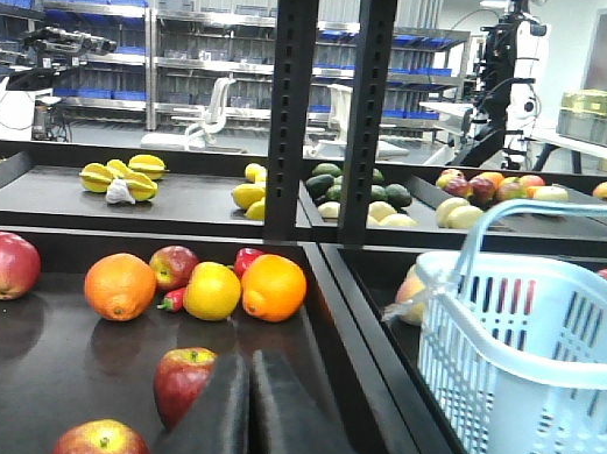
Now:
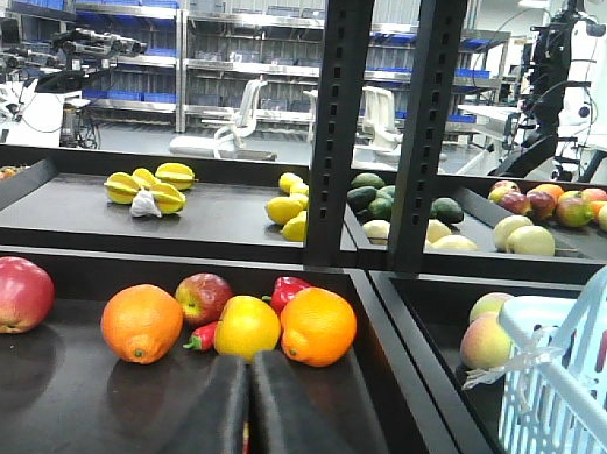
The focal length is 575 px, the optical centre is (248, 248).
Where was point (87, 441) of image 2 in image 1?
[76, 379]
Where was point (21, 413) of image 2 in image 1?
[17, 360]
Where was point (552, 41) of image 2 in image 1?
[500, 40]
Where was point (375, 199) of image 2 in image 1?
[332, 186]
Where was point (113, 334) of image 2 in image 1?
[95, 295]
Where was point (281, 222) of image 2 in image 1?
[245, 207]
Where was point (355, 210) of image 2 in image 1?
[315, 196]
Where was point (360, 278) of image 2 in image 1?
[312, 249]
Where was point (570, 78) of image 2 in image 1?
[516, 75]
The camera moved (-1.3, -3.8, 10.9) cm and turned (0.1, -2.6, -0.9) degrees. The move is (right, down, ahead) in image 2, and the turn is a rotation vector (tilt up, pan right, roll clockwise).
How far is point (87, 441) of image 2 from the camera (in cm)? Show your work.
Match in image 1: (76, 379)
Lens distortion: small
Without the rotation = (76, 379) rotated by (-0.1, 2.6, 0.9) degrees = (102, 376)
Disparity in y = 376 - 441 = -65 px
Pixels from centre = 376 - 248 = 128 px
Depth = (focal length * move down - pixels from centre * move ahead) / disparity = (575 * (-3.8) - 128 * 10.9) / (-65) = (-2185 - 1395.2) / (-65) = -3580.2 / (-65) = 55.1 cm
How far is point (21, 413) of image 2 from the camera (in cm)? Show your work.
Match in image 1: (17, 360)
Lens distortion: small
Without the rotation = (17, 360) rotated by (-0.1, 2.6, 0.9) degrees = (45, 356)
Disparity in y = 356 - 413 = -57 px
Pixels from centre = 356 - 248 = 108 px
Depth = (focal length * move down - pixels from centre * move ahead) / disparity = (575 * (-3.8) - 108 * 10.9) / (-57) = (-2185 - 1177.2) / (-57) = -3362.2 / (-57) = 59.0 cm
